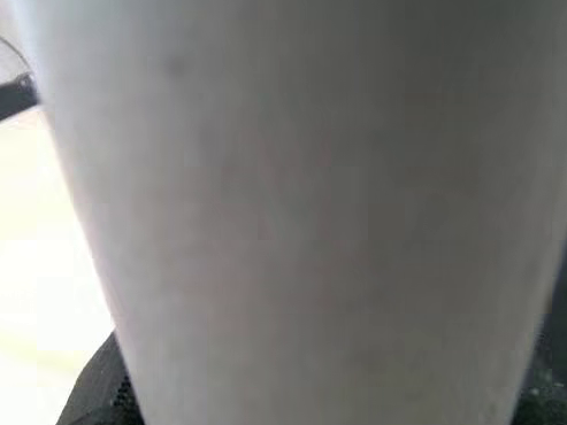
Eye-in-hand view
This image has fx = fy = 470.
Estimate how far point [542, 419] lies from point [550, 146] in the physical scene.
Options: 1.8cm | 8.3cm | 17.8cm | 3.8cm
3.8cm
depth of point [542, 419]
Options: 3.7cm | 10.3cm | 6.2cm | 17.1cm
6.2cm
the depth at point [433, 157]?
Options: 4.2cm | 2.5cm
4.2cm
